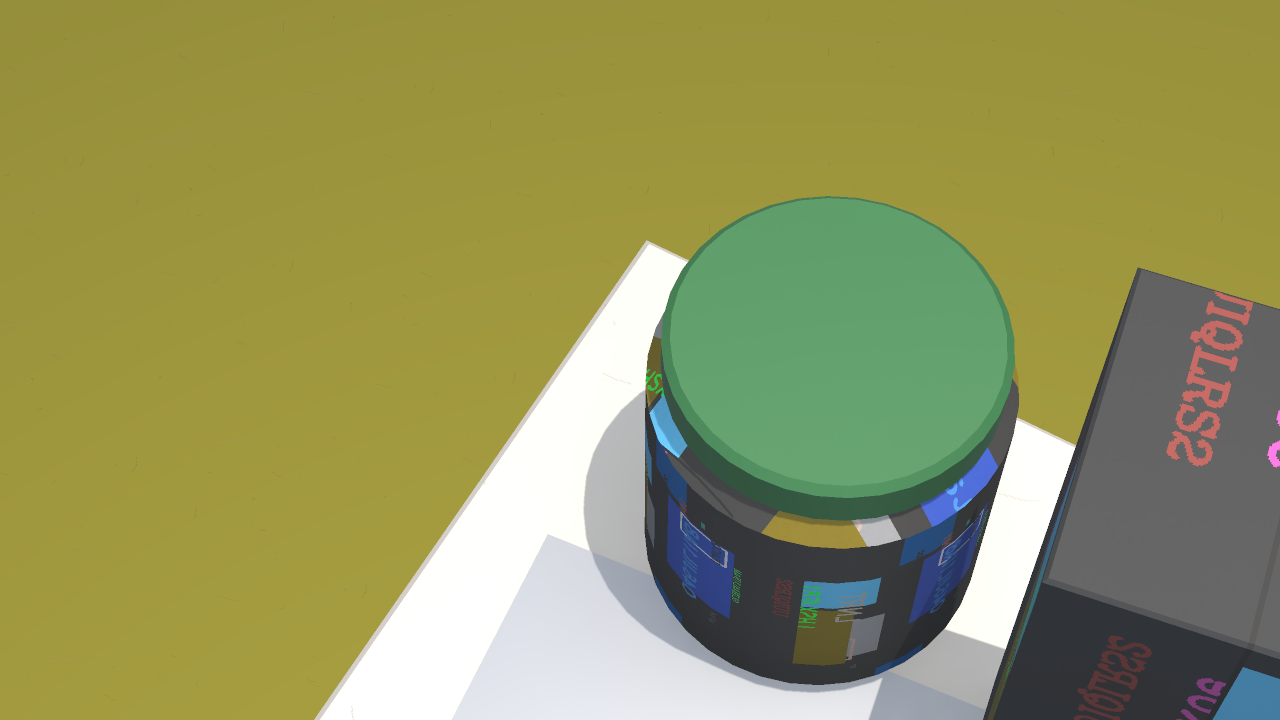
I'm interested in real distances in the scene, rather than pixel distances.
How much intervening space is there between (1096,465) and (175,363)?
1143mm

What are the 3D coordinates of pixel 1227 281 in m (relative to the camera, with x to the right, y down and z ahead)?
(0.394, -0.053, 1.504)

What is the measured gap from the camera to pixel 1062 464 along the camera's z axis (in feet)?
2.02

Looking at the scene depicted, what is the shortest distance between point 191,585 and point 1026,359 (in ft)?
1.82

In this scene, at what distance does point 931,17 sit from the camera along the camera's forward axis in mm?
1621

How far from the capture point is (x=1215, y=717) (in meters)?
0.40

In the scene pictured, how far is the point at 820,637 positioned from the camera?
55.0cm

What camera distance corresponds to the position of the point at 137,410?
1.45 m

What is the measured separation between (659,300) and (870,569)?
0.491 ft

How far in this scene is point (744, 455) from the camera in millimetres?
497

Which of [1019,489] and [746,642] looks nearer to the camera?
[746,642]

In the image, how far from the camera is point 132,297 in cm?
149.7

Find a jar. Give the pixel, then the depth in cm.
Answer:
[825, 437], 50.0 cm

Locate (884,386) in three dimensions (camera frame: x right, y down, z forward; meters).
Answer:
(0.055, 0.006, 0.507)

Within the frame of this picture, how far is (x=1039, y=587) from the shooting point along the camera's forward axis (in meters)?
0.39

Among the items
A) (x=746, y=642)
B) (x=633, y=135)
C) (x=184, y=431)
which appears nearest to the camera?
(x=746, y=642)

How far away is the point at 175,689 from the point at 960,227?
60.2 cm
